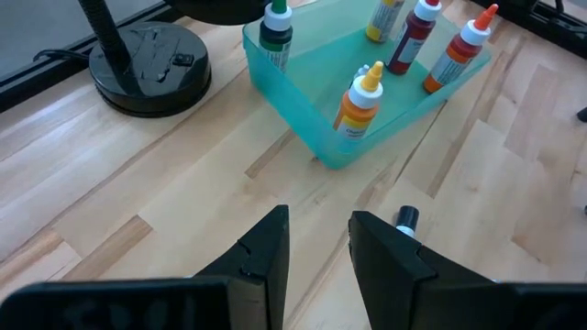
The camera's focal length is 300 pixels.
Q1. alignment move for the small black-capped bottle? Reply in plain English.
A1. It needs 0.096 m right and 0.092 m down.

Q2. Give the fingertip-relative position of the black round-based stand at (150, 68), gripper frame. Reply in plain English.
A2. Shift 0.168 m left, 0.048 m up and 0.240 m forward.

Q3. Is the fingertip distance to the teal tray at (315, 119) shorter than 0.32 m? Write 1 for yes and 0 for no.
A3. 1

